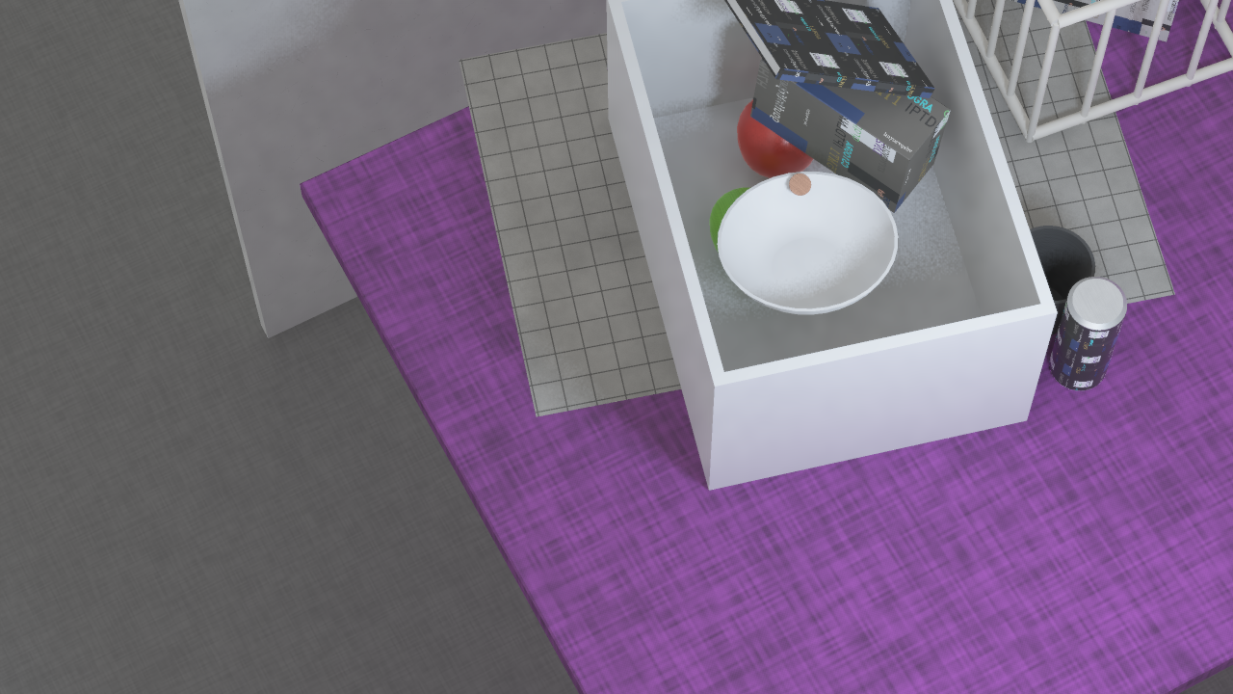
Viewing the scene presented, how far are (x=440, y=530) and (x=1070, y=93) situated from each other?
102.2cm

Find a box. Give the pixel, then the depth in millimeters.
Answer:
[855, 131], 2659 millimeters

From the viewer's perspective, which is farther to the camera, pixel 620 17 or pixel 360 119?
pixel 360 119

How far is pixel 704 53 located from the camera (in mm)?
2779

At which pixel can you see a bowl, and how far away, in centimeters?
(807, 243), 267.0 centimeters

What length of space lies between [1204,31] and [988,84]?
0.708ft

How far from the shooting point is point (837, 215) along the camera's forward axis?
8.774 feet

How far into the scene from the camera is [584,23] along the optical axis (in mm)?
3378

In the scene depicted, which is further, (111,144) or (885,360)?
(111,144)

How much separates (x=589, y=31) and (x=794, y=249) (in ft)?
2.635

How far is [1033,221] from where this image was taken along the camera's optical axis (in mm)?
2815

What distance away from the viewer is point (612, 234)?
9.224 ft

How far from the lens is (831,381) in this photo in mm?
2544

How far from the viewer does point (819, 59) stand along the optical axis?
8.544 feet

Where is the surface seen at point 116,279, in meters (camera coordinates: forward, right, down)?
(3.669, -0.617, -0.084)

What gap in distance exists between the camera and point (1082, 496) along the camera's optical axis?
269.1cm

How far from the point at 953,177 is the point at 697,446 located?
13.71 inches

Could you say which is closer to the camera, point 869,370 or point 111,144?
point 869,370

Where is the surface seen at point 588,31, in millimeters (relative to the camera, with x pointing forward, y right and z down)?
(3397, -32, -360)
